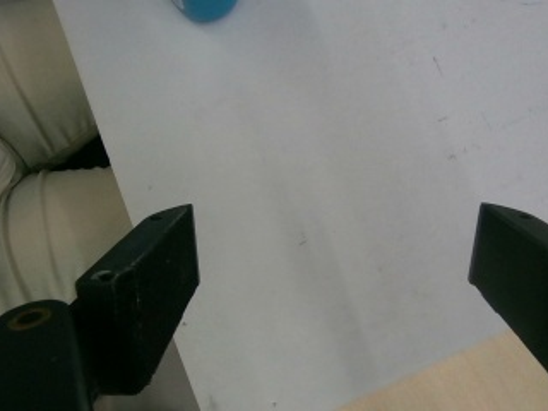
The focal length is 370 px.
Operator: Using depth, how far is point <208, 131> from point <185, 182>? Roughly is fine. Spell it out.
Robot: Thirty-eight millimetres
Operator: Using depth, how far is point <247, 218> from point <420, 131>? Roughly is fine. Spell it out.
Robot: One hundred thirty-two millimetres
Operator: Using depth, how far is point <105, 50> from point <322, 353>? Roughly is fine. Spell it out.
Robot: Two hundred fifty-six millimetres
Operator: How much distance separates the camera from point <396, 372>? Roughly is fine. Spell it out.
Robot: Two hundred twenty-eight millimetres
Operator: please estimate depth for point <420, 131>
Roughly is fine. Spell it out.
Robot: Two hundred forty-eight millimetres
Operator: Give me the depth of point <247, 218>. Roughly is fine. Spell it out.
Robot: Two hundred forty-eight millimetres
